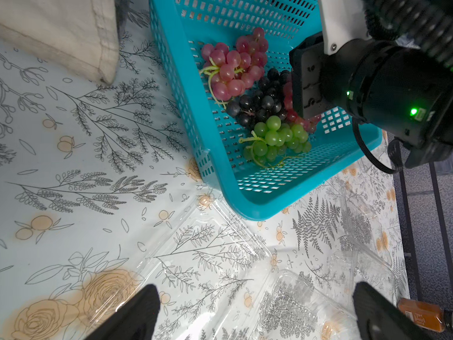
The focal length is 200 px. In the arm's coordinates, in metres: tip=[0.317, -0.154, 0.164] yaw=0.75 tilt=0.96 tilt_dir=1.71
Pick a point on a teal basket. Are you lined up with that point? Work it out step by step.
Teal basket: at (259, 185)
Going straight down, the gripper lands at: (162, 262)
Gap right in the picture: about 0.073 m
Gap up in the picture: about 0.073 m
Picture right, in the arm's axes = (cos(yaw), sin(yaw)) = (cos(0.75), sin(0.75)) = (0.732, 0.682)
Picture up, in the arm's axes = (-sin(yaw), cos(yaw)) = (-0.682, 0.732)
Move = gap right * picture right + gap up * picture up = 0.073 * (0.732, 0.682) + 0.073 * (-0.682, 0.732) = (0.004, 0.103) m
New position = tip + move = (0.317, -0.154) + (0.004, 0.103) = (0.321, -0.051) m
Distance to move = sqrt(0.004^2 + 0.103^2) = 0.103 m
Lined up (within 0.02 m)? 0.103 >= 0.02, so no
